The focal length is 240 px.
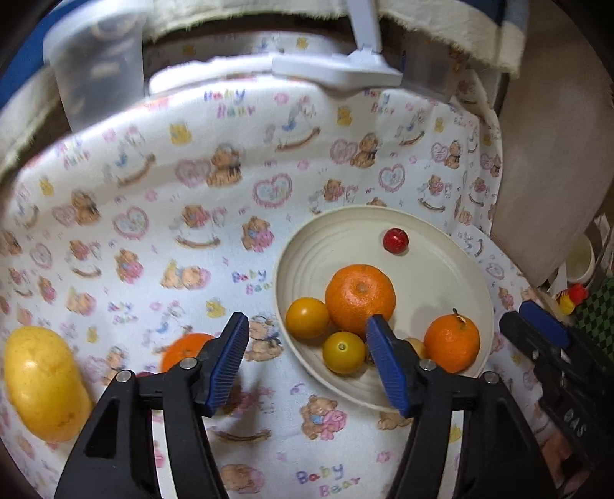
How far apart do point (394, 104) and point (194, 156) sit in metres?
0.18

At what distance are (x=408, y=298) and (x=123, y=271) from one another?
0.872ft

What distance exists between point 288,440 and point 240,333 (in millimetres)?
87

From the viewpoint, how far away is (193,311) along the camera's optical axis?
17.5cm

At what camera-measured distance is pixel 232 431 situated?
117mm

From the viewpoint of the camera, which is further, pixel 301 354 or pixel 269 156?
pixel 269 156

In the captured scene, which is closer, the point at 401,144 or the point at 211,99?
the point at 211,99

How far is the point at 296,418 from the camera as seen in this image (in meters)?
0.13

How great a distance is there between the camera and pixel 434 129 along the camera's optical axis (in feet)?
0.70

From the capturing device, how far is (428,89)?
0.20 meters

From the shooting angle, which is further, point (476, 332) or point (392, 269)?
point (392, 269)

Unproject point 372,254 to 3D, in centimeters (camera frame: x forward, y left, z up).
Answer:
(21.8, -6.4, 0.1)

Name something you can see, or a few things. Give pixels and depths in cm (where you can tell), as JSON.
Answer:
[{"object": "stemmed orange", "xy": [453, 343], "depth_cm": 12.9}, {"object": "cream plate", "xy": [453, 269], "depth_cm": 20.6}, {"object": "big yellow fruit", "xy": [42, 384]}, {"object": "large orange", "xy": [360, 299], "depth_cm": 14.5}, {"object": "small orange-yellow fruit", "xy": [307, 318], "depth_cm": 14.3}, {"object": "counter", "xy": [160, 238], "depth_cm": 18.3}]

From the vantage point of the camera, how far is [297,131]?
0.17m

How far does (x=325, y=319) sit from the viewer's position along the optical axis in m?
0.15

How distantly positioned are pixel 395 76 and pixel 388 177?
115 millimetres

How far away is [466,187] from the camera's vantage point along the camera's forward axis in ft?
0.91

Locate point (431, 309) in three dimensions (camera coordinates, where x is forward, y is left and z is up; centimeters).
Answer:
(18.3, -11.1, -4.7)
